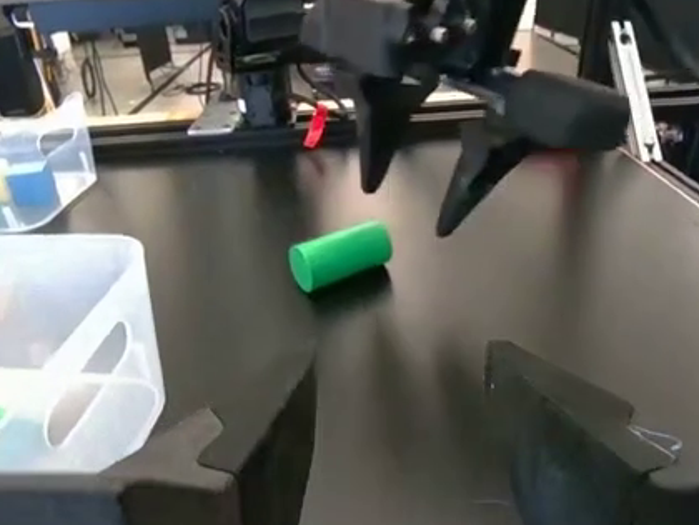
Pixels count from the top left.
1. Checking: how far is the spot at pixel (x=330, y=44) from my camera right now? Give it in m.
0.252 meters
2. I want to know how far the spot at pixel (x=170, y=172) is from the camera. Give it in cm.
53.1 centimeters
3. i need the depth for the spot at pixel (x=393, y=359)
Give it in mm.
287 millimeters
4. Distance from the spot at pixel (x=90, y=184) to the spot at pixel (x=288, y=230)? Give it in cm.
23.2 centimeters
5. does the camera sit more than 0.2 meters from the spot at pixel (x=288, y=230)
yes
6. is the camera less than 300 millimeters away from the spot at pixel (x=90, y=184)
no
